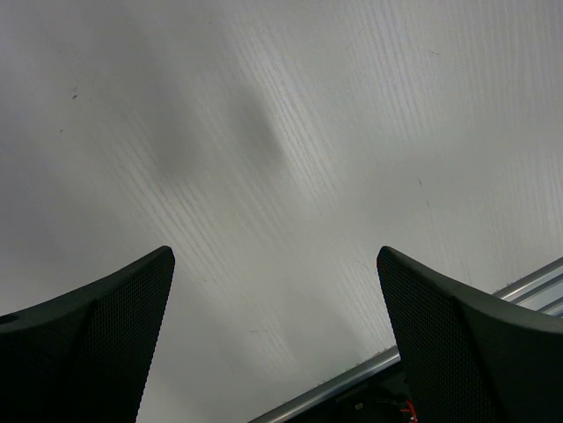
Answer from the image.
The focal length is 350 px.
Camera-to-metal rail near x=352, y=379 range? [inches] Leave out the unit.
12.4
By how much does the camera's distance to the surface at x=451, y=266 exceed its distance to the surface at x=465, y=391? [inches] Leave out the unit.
8.0
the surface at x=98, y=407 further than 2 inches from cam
yes
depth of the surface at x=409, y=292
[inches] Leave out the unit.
4.7
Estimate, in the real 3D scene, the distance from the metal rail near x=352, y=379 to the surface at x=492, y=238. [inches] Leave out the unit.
6.8
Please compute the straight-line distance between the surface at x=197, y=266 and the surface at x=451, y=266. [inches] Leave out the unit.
8.1
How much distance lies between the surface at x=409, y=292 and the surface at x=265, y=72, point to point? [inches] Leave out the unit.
5.7
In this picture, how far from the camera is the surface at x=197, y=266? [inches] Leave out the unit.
9.3
